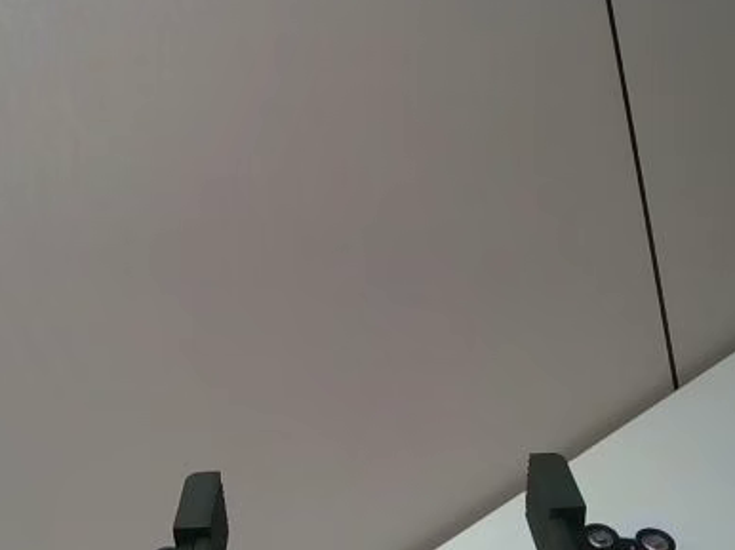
Prompt: I want to know how far pixel (x=250, y=195) is from pixel (x=16, y=396). Report lengths in cm. Number only.
Response: 14.8

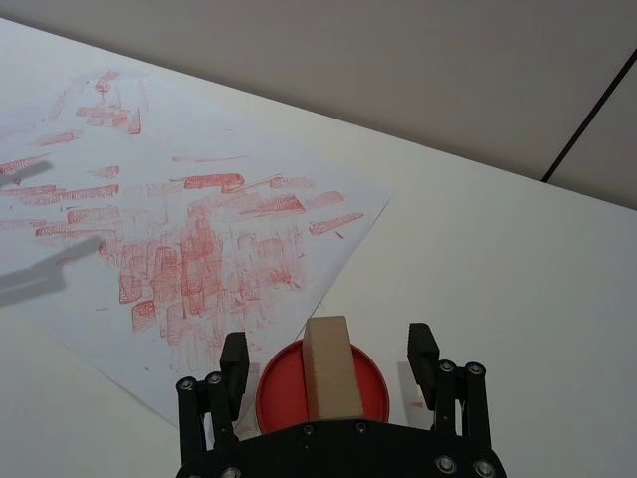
Prompt: I want to know how far pixel (x=7, y=250) is from pixel (x=221, y=265). Report lengths in cm. Number only.
Response: 12.8

